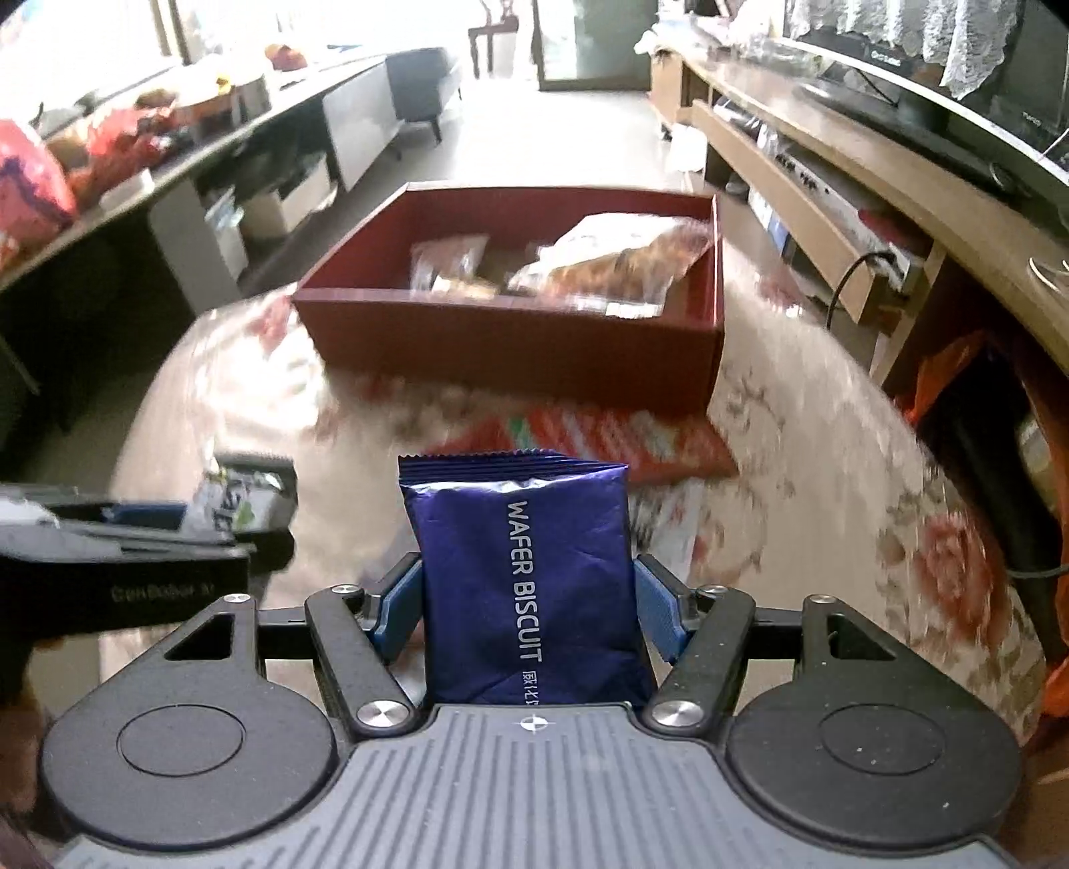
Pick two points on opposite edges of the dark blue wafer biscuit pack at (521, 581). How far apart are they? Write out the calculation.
Real size ≈ 5.4 cm
Endpoints: (425, 594), (633, 567)
Apparent size = √((633 − 425)² + (594 − 567)²) = 210 px
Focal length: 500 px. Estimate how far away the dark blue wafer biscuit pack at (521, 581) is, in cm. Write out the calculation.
Distance = focal length × real size / apparent size = 500 × 5.4 / 210 = 12.9 cm
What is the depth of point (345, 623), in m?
0.080
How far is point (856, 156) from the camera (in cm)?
33.2
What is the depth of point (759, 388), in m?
0.304
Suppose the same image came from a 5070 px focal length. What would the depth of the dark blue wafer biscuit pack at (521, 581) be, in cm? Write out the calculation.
Distance = focal length × real size / apparent size = 5070 × 5.4 / 210 = 130.4 cm
